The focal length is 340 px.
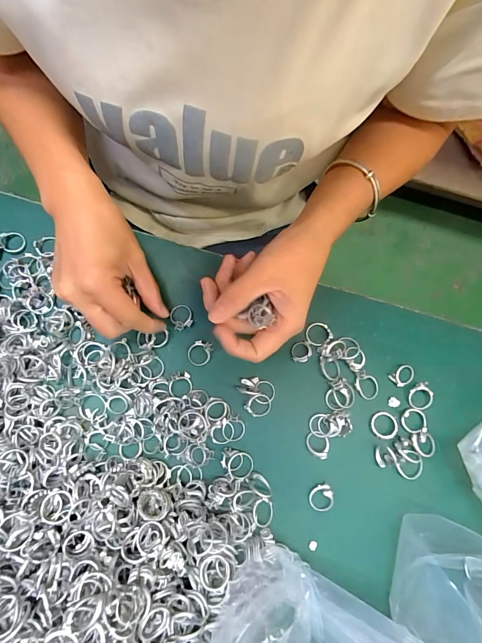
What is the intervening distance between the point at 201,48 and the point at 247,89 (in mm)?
32

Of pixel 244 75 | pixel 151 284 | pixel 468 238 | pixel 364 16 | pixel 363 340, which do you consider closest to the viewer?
pixel 364 16

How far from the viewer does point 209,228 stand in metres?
0.414

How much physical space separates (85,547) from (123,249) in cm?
22.2

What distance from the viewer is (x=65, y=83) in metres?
0.222

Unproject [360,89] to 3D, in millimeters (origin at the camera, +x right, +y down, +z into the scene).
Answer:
(75, -144, 212)

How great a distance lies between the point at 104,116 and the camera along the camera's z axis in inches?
9.18

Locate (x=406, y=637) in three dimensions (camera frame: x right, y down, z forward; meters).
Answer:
(0.103, 0.197, 0.212)

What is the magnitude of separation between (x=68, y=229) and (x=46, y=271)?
0.290ft

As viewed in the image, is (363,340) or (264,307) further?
(363,340)

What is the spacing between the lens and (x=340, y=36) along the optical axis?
0.179 metres

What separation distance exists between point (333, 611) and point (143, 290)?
0.880ft

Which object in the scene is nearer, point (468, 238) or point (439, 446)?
point (439, 446)

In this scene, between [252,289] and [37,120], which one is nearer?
[252,289]

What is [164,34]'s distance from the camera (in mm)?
188

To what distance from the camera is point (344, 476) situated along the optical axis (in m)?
0.291

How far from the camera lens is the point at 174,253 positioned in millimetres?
329

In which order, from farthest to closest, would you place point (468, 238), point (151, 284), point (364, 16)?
point (468, 238), point (151, 284), point (364, 16)

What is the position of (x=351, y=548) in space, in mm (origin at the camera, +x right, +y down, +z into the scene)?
(90, 186, 279)

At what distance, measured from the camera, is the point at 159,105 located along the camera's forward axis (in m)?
0.220

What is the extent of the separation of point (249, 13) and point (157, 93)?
0.229ft

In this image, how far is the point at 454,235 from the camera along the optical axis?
3.542 feet

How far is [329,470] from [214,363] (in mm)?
136
